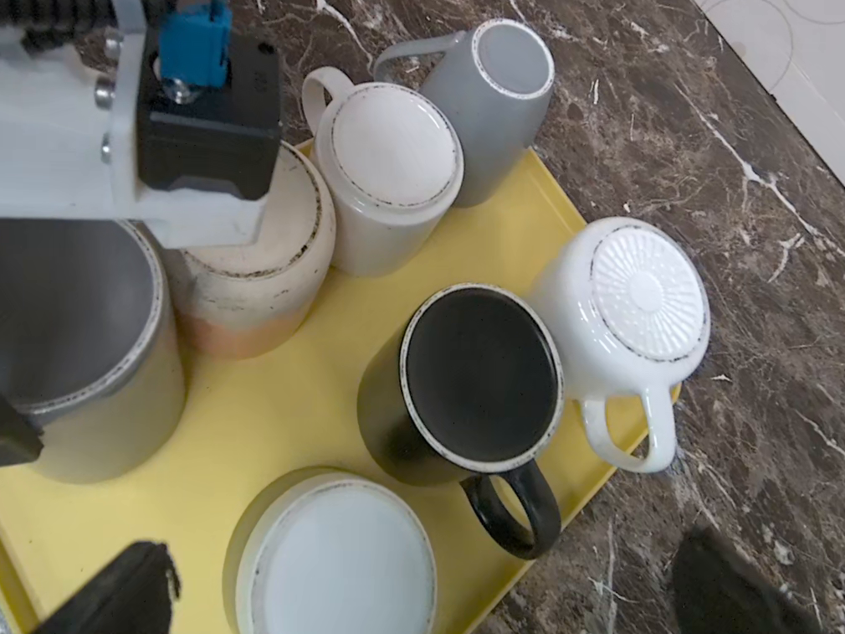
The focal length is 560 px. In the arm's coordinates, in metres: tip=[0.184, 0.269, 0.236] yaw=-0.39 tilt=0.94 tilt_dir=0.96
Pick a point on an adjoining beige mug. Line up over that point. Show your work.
Adjoining beige mug: pixel (255, 305)
Where the gripper would land: (316, 546)
Error right in the image ≈ -0.030 m
Error up in the image ≈ 0.087 m
Image right, in the arm's axes = (cos(yaw), sin(yaw)) = (cos(-0.39), sin(-0.39)) = (0.925, -0.380)
Image up, in the arm's axes = (-sin(yaw), cos(yaw)) = (0.380, 0.925)
Move = error right × image right + error up × image up = -0.030 × (0.925, -0.380) + 0.087 × (0.380, 0.925) = (0.005, 0.092) m
New position = tip + move = (0.184, 0.269) + (0.005, 0.092) = (0.189, 0.361) m
Length of the move = √(0.005² + 0.092²) = 0.092 m
Already lined up (within 0.02 m)? 0.092 ≥ 0.02, so no
